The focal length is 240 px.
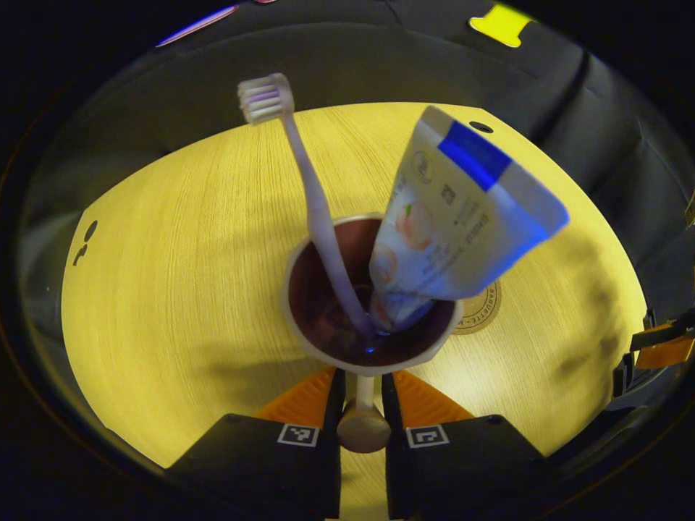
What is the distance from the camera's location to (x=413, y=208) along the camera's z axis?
0.07 m

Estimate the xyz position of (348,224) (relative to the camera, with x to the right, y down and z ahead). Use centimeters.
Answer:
(0.0, -2.0, 11.4)

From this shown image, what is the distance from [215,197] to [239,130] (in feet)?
0.62

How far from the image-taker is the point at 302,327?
0.315 ft

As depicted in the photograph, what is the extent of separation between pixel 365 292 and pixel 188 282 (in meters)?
0.18

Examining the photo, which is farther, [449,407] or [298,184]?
[298,184]

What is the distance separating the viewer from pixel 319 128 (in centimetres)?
31.2

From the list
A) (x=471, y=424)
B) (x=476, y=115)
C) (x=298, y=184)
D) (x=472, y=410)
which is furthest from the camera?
(x=476, y=115)

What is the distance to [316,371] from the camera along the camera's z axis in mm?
157

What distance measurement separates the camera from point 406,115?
0.33m

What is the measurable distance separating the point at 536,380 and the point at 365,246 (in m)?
0.22

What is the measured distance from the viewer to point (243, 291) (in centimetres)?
18.9

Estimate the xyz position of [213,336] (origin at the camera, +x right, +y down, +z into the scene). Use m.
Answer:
(-0.119, 0.074, 0.169)

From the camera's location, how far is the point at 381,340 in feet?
0.44

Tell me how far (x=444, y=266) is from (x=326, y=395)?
0.299ft

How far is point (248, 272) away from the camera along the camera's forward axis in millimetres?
196

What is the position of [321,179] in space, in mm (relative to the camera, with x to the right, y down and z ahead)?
(-31, -102, 244)

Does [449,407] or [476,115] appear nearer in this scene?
[449,407]

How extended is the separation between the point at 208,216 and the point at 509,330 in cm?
33.9

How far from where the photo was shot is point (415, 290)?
8.0 centimetres

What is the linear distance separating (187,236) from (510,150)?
52.3 centimetres

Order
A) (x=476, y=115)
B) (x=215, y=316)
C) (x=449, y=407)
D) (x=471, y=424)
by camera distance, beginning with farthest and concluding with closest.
(x=476, y=115)
(x=215, y=316)
(x=449, y=407)
(x=471, y=424)

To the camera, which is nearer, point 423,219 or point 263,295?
point 423,219
